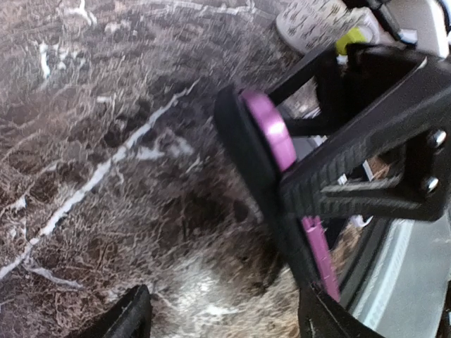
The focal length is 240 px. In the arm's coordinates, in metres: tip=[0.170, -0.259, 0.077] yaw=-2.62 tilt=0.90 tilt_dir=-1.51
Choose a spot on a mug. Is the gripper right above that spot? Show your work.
Mug: at (311, 24)
Spot straight below the gripper: (176, 282)
Error right in the image ≈ 0.141 m
Error up in the image ≈ 0.284 m
Image right, in the arm's axes = (cos(yaw), sin(yaw)) = (cos(-2.62), sin(-2.62)) = (-0.867, -0.498)
Image up, in the arm's axes = (-sin(yaw), cos(yaw)) = (0.498, -0.867)
Move = error right × image right + error up × image up = 0.141 × (-0.867, -0.498) + 0.284 × (0.498, -0.867) = (0.019, -0.316) m
New position = tip + move = (0.170, -0.259) + (0.019, -0.316) = (0.189, -0.575) m
Length of the move = √(0.019² + (-0.316)²) = 0.317 m
Lined up (within 0.02 m)? 0.317 ≥ 0.02, so no
